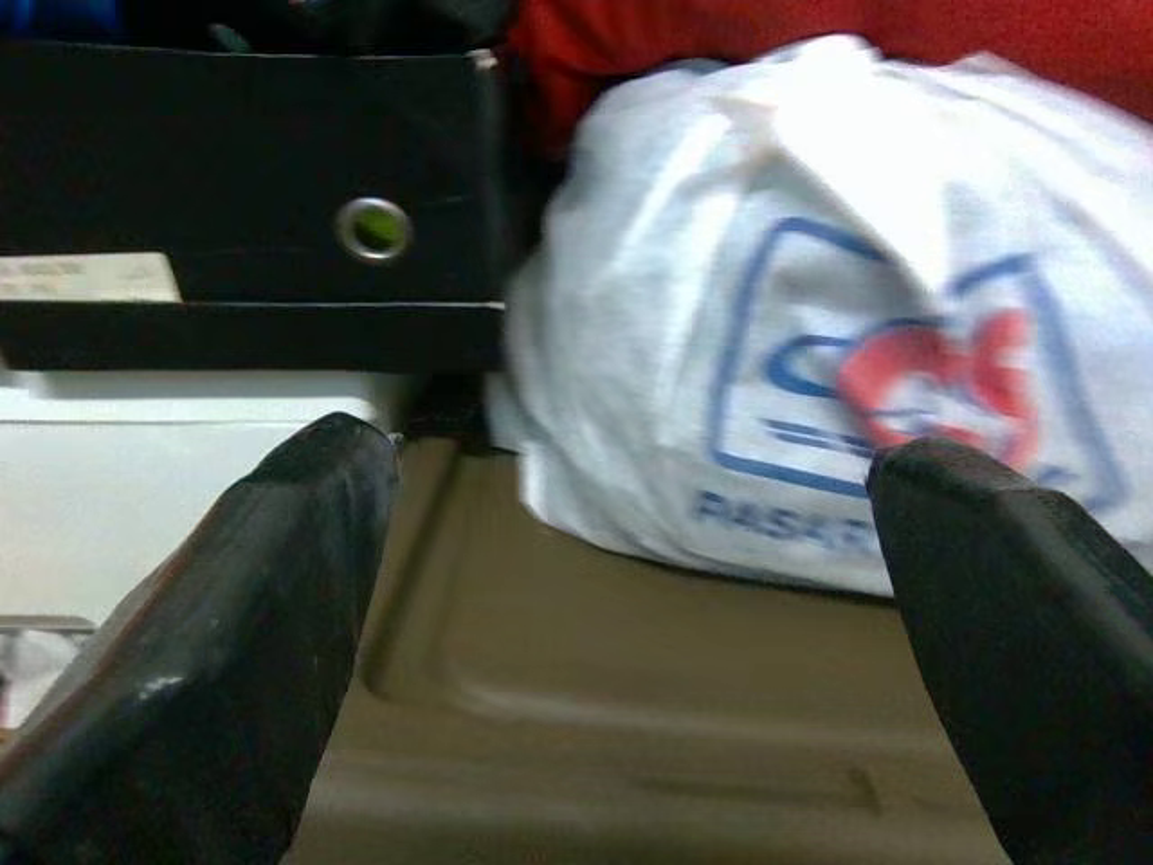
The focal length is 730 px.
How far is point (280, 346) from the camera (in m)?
0.29
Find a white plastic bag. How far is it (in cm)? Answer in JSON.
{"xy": [847, 345], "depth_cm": 26.0}
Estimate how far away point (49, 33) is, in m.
0.24
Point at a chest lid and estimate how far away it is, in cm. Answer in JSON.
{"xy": [633, 701], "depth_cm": 25.1}
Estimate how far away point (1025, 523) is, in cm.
7.1
